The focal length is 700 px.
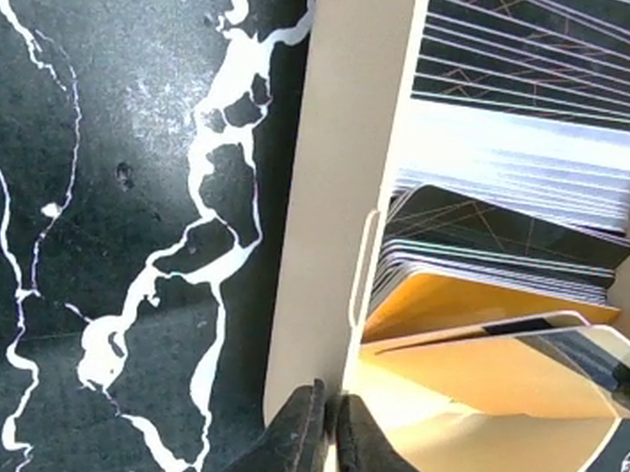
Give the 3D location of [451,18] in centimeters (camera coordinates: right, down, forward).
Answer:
(2.7, -4.3, 14.2)

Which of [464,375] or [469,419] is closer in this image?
[464,375]

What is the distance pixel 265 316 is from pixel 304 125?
54 millimetres

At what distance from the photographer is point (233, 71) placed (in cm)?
14.9

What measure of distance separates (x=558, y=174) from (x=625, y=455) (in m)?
0.20

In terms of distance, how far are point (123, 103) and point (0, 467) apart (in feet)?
0.30

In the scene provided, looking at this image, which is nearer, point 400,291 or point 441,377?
point 400,291

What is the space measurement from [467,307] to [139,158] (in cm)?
8.1

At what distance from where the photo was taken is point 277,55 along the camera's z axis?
152 millimetres

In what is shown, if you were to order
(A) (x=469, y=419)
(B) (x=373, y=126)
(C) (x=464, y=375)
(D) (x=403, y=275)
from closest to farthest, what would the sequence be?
(B) (x=373, y=126) < (D) (x=403, y=275) < (C) (x=464, y=375) < (A) (x=469, y=419)

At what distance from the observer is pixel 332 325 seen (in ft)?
0.47

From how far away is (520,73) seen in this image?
0.507ft

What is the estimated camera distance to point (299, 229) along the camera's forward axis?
0.15 meters

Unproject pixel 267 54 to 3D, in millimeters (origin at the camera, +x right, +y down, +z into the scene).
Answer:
(-10, -38, 150)

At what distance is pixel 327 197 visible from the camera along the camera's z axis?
143 mm

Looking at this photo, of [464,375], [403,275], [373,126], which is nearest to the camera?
[373,126]

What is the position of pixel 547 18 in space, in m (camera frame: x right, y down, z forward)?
(0.049, -0.046, 0.151)

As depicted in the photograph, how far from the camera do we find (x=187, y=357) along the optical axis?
6.88 inches

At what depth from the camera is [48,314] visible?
15.4 cm

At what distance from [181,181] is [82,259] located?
0.03 meters

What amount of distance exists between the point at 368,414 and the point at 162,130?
72 mm

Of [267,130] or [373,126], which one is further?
[267,130]

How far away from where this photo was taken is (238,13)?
0.474 feet
